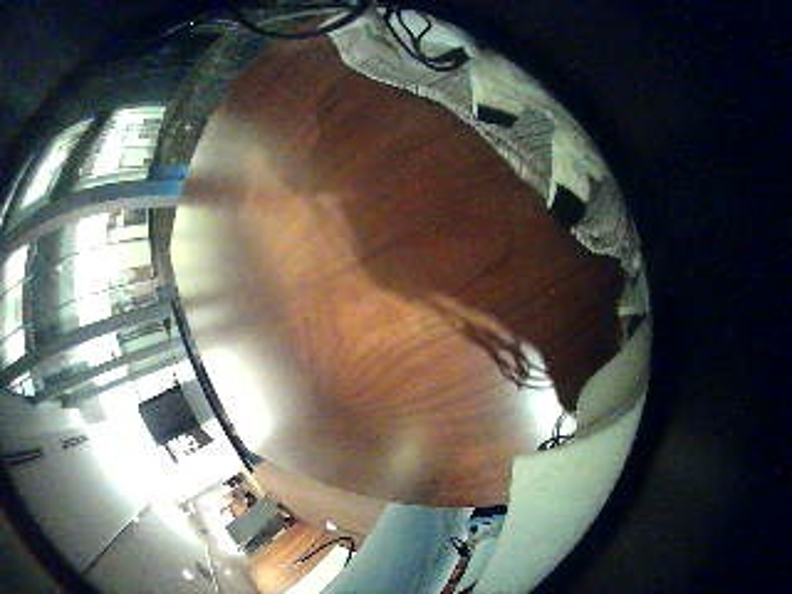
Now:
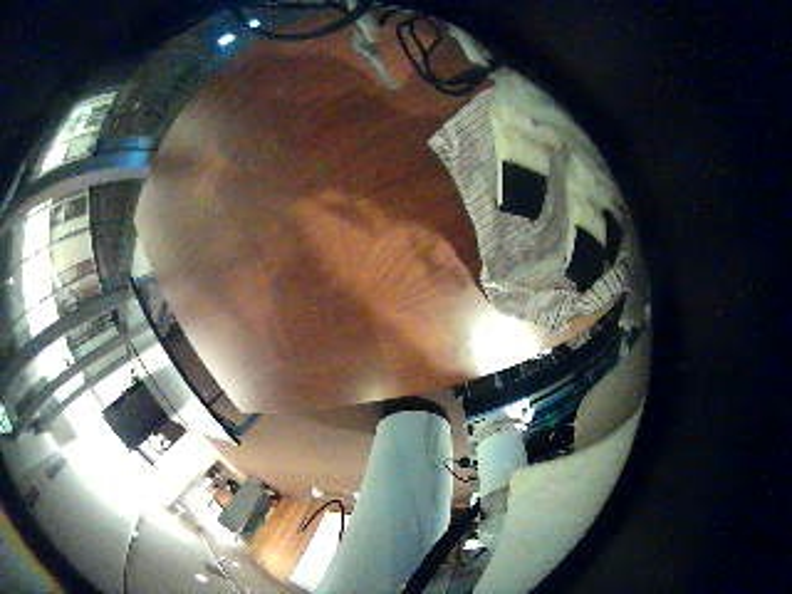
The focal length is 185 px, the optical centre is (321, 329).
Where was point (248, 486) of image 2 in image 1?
[265, 503]
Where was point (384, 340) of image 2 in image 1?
[370, 448]
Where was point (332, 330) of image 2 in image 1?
[315, 419]
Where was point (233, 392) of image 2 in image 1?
[242, 431]
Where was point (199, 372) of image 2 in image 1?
hidden
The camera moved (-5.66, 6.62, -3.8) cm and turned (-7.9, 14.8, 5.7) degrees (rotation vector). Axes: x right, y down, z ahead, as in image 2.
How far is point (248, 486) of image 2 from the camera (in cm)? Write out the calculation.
In image 1: (265, 503)
Lens distortion: too large to triangulate
Depth by eye ≈ 407.4 cm
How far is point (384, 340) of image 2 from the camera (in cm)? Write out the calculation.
In image 1: (370, 448)
Lens distortion: too large to triangulate
Depth by eye ≈ 19.4 cm
